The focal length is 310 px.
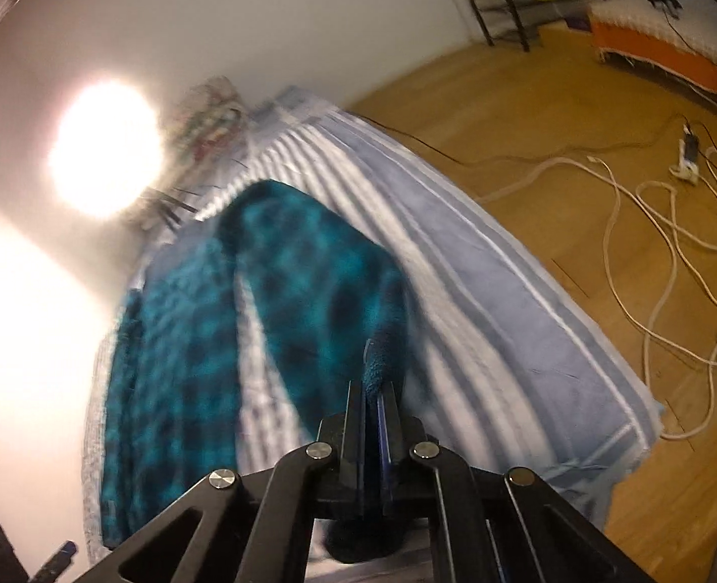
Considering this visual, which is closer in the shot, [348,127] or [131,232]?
[348,127]

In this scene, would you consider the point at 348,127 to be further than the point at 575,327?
Yes

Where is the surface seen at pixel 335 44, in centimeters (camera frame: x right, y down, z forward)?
(-14.7, -155.5, 148.2)

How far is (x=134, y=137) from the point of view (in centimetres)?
70.5

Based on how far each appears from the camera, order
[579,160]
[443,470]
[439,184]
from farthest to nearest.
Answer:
[579,160] > [439,184] > [443,470]

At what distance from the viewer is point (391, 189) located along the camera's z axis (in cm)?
32.3

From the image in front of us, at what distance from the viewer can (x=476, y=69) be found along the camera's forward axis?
4.381 feet

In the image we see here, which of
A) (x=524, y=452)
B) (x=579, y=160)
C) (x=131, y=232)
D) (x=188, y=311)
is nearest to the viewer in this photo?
(x=524, y=452)

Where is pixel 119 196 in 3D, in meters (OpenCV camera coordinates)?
(-0.823, -0.334, 0.798)

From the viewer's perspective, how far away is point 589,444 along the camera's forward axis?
0.115 metres

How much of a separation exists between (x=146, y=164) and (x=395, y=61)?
5.628 ft

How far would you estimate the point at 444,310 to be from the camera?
21.0cm

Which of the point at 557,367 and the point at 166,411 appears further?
the point at 166,411

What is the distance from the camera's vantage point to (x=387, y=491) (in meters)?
0.064

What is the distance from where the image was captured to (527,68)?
3.731 feet

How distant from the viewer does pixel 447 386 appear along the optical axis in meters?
0.179

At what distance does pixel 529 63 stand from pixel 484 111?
63.3cm

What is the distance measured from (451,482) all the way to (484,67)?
194.9 cm

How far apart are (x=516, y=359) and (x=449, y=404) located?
0.162ft

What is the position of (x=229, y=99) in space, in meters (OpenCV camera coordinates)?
(-0.571, -0.861, 1.101)

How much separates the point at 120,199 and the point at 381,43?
1802 mm

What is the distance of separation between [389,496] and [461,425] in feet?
0.375

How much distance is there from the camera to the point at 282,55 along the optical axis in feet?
4.678
